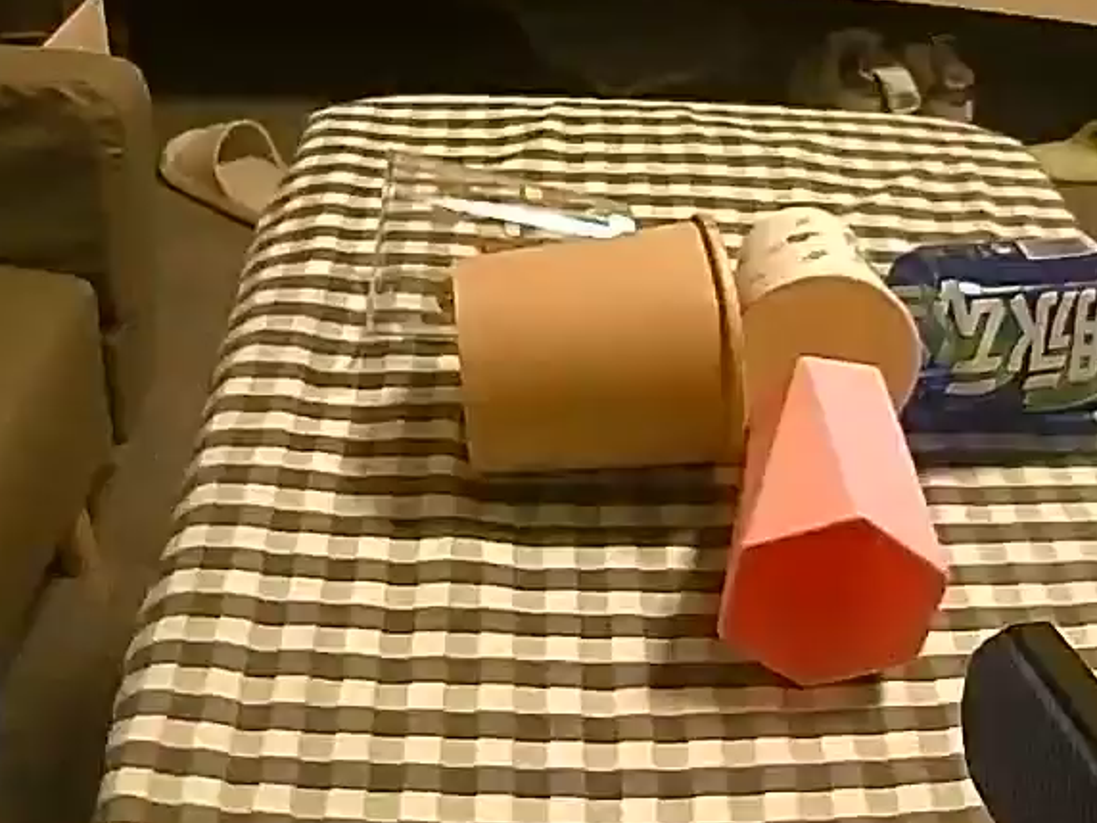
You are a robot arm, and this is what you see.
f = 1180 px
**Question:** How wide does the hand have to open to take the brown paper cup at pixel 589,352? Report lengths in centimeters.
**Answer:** about 8.4 centimeters

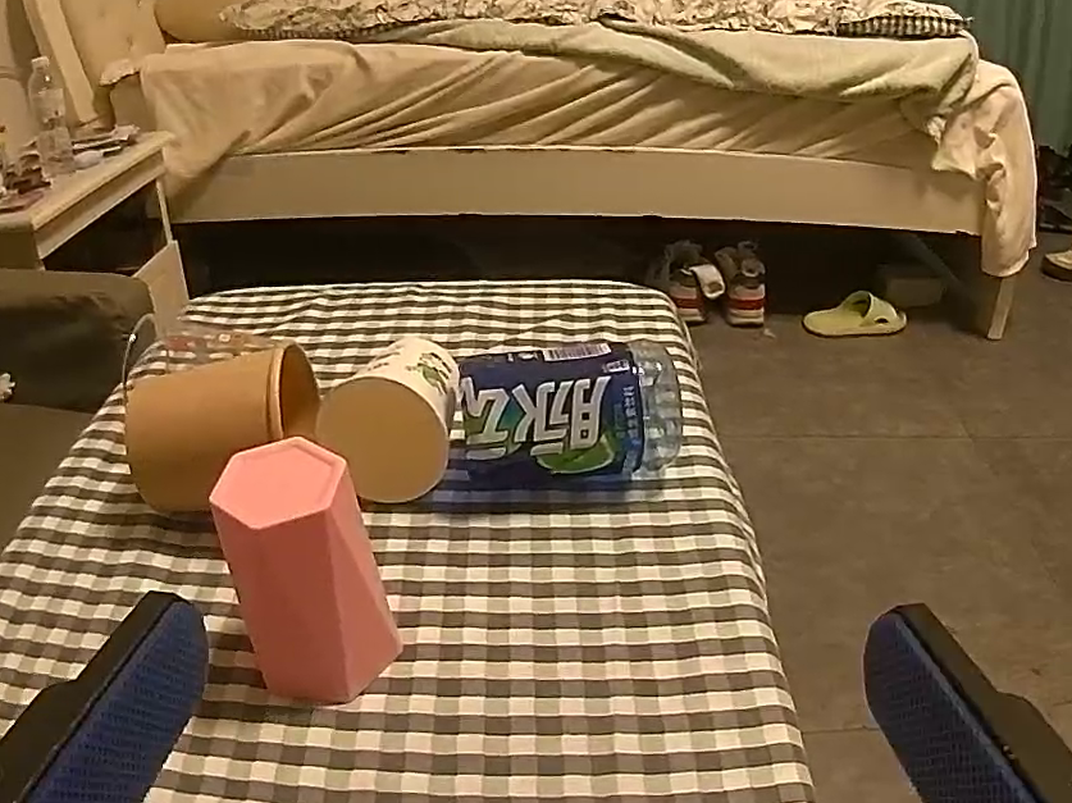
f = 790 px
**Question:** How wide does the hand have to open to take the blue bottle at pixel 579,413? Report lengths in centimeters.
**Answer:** about 7.4 centimeters

